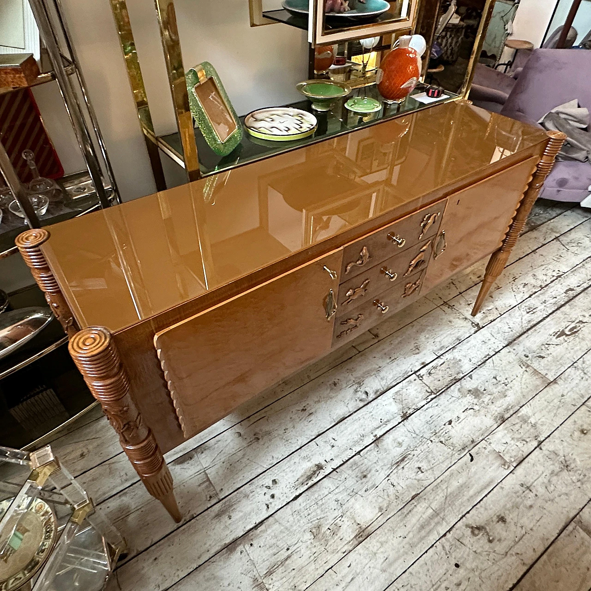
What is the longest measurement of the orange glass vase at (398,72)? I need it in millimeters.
287
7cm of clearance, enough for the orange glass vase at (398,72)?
No
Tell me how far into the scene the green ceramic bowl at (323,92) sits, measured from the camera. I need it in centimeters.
236.6
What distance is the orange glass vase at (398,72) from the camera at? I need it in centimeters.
232.5
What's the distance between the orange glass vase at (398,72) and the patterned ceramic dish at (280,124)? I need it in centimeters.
55.3
